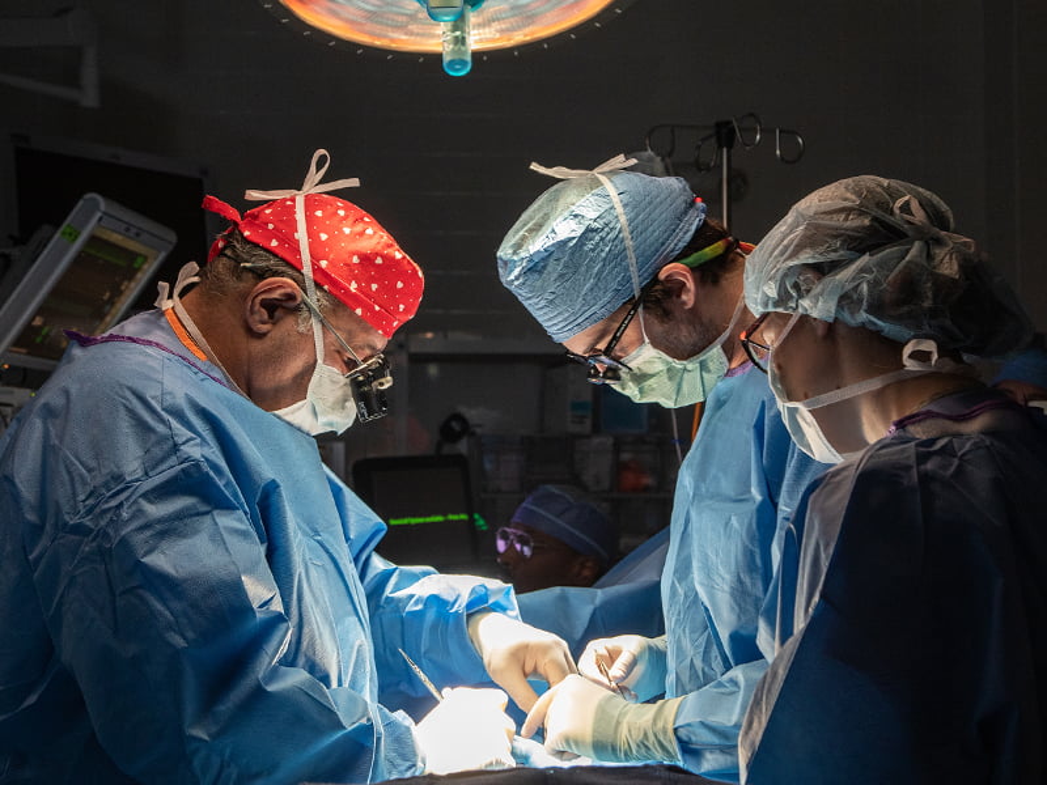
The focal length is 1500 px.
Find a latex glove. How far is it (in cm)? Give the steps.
Pixel: (603, 724)
Endpoints: (530, 711), (675, 737)
Size in pixels = √((675 − 530)² + (737 − 711)²) = 147 px
True size ≈ 15.8 cm
Depth = focal length × true size ÷ size in pixels = 1500 × 15.8 ÷ 147 = 161.2 cm
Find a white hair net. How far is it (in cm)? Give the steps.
Pixel: (886, 270)
Endpoints: (763, 238), (1028, 317)
Size in pixels = √((1028 − 763)² + (317 − 238)²) = 277 px
True size ≈ 25.8 cm
Depth = focal length × true size ÷ size in pixels = 1500 × 25.8 ÷ 277 = 139.7 cm
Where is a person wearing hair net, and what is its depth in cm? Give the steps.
Pixel: (555, 540)
Endpoints: (499, 555), (613, 526)
Size in pixels = √((613 − 499)² + (555 − 526)²) = 118 px
True size ≈ 21.6 cm
Depth = focal length × true size ÷ size in pixels = 1500 × 21.6 ÷ 118 = 274.6 cm
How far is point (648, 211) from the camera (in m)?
1.767
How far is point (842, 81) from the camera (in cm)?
356.7
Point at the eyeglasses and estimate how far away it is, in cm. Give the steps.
Pixel: (361, 374)
Endpoints: (304, 293), (386, 414)
Size in pixels = √((386 − 304)² + (414 − 293)²) = 146 px
True size ≈ 17.0 cm
Depth = focal length × true size ÷ size in pixels = 1500 × 17.0 ÷ 146 = 174.7 cm
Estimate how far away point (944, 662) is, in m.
1.245
